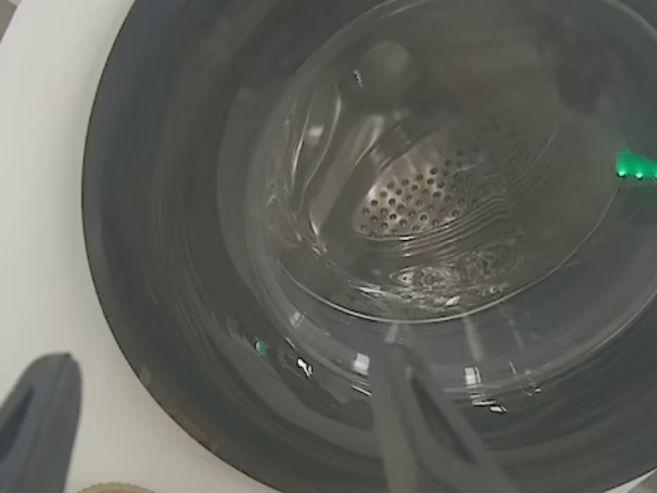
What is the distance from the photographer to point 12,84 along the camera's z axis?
1.363ft

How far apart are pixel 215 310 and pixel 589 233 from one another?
264 millimetres

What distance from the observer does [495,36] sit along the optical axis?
46.3cm

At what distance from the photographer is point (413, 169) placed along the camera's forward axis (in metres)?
0.516

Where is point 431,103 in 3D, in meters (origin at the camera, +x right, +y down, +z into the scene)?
(0.065, -0.093, 0.490)

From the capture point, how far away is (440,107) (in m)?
0.492

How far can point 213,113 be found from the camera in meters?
0.430

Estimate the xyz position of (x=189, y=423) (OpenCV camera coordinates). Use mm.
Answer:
(-99, 126, 522)

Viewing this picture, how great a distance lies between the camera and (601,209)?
0.528 meters

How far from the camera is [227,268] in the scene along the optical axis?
1.620 feet

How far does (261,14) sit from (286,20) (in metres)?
0.017

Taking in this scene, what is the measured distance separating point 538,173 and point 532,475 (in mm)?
219

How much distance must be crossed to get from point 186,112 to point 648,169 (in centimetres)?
30.1

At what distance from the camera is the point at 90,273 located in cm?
48.1

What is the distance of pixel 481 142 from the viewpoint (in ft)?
1.667

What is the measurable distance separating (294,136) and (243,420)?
205 mm

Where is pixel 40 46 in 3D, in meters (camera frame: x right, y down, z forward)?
(-0.165, -0.115, 0.407)
